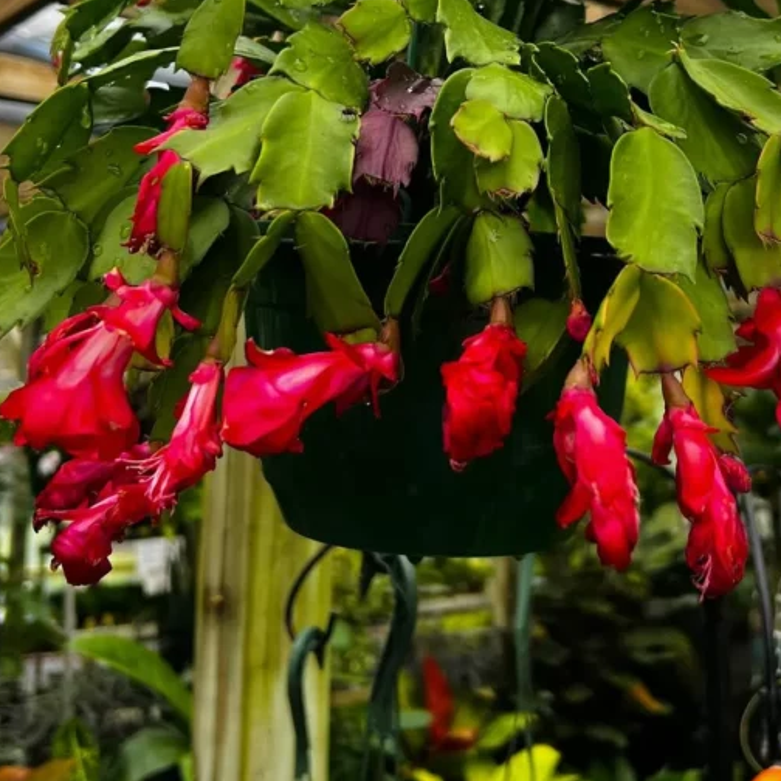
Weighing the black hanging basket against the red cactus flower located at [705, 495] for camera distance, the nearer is the red cactus flower.
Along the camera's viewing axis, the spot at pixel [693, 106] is 31.4 inches out.
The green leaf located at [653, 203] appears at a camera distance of 28.2 inches.
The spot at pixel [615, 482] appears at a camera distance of 25.8 inches.
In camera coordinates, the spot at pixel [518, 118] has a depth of 29.1 inches.
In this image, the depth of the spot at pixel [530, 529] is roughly 33.7 inches.
